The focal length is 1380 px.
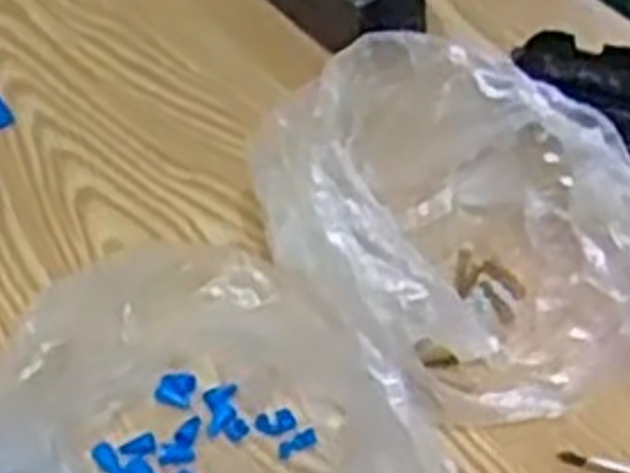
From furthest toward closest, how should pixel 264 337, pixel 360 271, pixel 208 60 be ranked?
pixel 208 60 > pixel 264 337 > pixel 360 271

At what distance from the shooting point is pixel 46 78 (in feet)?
2.66

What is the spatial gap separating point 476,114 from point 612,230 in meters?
0.08

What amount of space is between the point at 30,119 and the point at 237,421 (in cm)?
25.5

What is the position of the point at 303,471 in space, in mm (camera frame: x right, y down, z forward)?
(-5, 103, 602)

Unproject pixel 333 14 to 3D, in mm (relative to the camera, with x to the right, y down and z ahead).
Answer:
(10, -123, 775)

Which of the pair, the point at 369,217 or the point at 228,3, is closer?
the point at 369,217

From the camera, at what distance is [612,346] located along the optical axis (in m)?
0.62

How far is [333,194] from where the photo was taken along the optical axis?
1.953ft

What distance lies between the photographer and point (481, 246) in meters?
0.69

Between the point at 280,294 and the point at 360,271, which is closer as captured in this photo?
the point at 360,271

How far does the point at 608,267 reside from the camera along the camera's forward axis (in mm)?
595

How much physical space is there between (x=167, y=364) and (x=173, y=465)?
53 millimetres

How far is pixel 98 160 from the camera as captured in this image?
2.487ft

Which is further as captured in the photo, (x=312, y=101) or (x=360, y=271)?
(x=312, y=101)

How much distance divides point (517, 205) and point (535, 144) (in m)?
0.03

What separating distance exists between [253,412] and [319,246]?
0.09 m

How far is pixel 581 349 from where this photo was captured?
2.074 ft

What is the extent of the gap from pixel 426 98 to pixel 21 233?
230 mm

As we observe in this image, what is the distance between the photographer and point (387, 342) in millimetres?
551

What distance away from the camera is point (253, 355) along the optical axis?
63.1 centimetres

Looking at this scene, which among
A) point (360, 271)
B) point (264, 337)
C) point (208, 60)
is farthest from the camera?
point (208, 60)

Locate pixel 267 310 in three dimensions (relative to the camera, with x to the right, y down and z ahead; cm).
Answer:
(-2.2, 3.4, 62.9)
